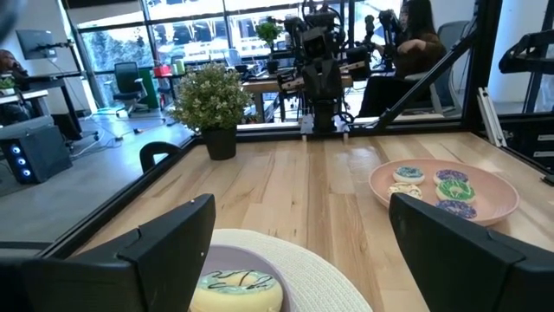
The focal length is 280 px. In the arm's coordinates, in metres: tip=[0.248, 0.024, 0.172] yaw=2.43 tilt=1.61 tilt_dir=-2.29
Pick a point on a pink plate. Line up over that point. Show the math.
Pink plate: at (495, 204)
Going straight down, the gripper lands: below the image
Gap right in the image ≈ 0.273 m
Gap up in the image ≈ 0.245 m
Image right, in the arm's axes = (cos(yaw), sin(yaw)) = (cos(2.43), sin(2.43)) = (-0.757, 0.653)
Image up, in the arm's axes = (-sin(yaw), cos(yaw)) = (-0.653, -0.757)
Move = gap right × image right + gap up × image up = 0.273 × (-0.757, 0.653) + 0.245 × (-0.653, -0.757) = (-0.367, -0.007) m
Target = tip + move = (0.248, 0.024) + (-0.367, -0.007) = (-0.119, 0.017) m
Distance to move = √((-0.367)² + (-0.007)²) = 0.367 m
Already lined up (within 0.02 m)? 0.367 ≥ 0.02, so no
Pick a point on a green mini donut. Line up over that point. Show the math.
Green mini donut: at (454, 190)
Going straight down, the gripper lands: below the image
Gap right in the image ≈ 0.232 m
Gap up in the image ≈ 0.270 m
Image right, in the arm's axes = (cos(yaw), sin(yaw)) = (cos(2.43), sin(2.43)) = (-0.757, 0.653)
Image up, in the arm's axes = (-sin(yaw), cos(yaw)) = (-0.653, -0.757)
Move = gap right × image right + gap up × image up = 0.232 × (-0.757, 0.653) + 0.270 × (-0.653, -0.757) = (-0.352, -0.053) m
Target = tip + move = (0.248, 0.024) + (-0.352, -0.053) = (-0.104, -0.029) m
Distance to move = √((-0.352)² + (-0.053)²) = 0.356 m
Already lined up (within 0.02 m)? 0.356 ≥ 0.02, so no
